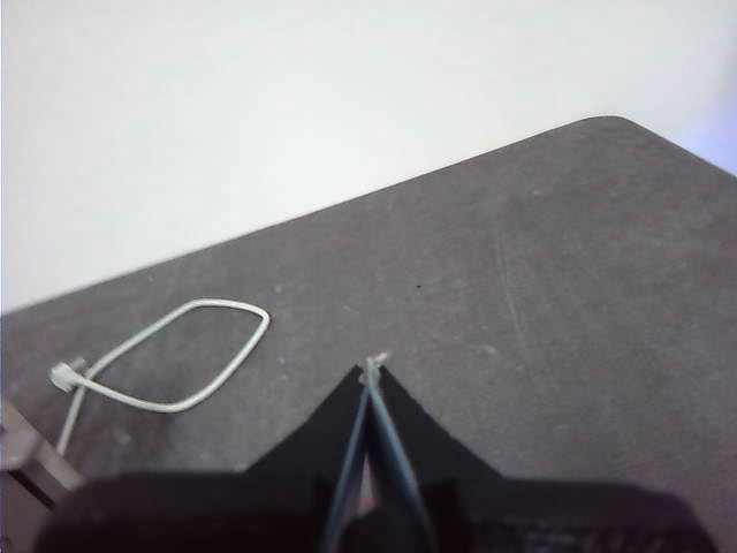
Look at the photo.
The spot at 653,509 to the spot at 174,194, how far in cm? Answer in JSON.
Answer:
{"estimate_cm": 80.2}
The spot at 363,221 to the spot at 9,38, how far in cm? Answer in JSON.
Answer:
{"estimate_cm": 49.0}
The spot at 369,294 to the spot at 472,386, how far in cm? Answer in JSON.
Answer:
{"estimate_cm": 19.0}
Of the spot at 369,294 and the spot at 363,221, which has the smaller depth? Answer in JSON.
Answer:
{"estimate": "spot at 369,294"}
